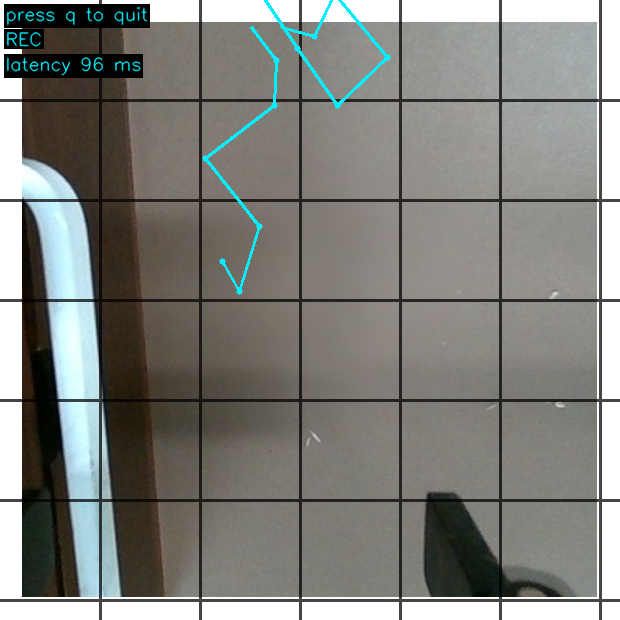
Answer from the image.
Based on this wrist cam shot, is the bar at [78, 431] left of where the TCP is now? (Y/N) Y.
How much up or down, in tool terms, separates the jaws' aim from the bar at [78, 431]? Up 2.7 centimeters.
